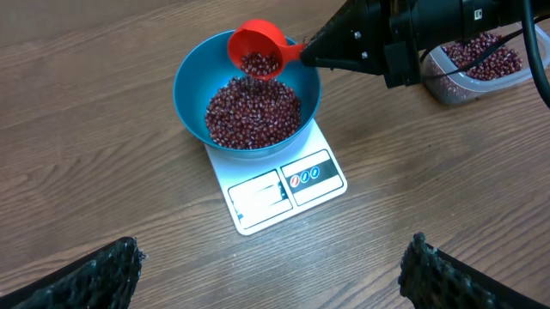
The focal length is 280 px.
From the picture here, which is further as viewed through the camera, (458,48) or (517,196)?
(458,48)

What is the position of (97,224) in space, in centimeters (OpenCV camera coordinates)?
(-22.9, 8.8, 35.3)

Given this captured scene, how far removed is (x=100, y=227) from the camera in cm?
35.2

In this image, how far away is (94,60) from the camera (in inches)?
17.95

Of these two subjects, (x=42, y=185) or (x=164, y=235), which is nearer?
(x=164, y=235)

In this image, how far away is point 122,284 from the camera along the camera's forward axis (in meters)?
0.086

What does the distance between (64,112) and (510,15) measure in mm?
535

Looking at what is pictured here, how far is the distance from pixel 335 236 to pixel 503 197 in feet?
0.777

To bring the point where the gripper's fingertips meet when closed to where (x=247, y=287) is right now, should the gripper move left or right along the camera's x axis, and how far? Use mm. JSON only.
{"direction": "left", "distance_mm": 34}

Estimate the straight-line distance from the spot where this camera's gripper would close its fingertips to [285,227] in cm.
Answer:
26.6

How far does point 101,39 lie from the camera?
47.3 cm

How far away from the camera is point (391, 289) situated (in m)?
0.329

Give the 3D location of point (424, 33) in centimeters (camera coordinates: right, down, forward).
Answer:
(11.3, -9.4, 21.2)

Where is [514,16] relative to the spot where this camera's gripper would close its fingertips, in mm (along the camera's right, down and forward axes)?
(167, -130, 98)

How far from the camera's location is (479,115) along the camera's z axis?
42.1cm

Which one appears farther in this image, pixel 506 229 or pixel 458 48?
pixel 458 48

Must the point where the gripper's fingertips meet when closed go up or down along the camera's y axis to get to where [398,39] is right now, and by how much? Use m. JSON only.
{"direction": "up", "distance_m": 0.118}

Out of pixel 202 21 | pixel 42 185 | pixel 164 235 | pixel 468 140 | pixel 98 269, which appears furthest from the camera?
pixel 202 21

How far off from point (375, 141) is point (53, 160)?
456 millimetres

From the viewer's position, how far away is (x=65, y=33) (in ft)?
1.568

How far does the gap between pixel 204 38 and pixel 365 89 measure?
284mm

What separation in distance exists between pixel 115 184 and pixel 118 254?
33.7 cm

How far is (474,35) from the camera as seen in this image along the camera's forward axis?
21.1cm

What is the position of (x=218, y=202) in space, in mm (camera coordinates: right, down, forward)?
(-76, 61, 367)

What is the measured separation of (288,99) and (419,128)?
0.205 m

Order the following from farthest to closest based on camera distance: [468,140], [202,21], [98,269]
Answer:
[202,21], [468,140], [98,269]

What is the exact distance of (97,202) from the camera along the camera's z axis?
365 millimetres
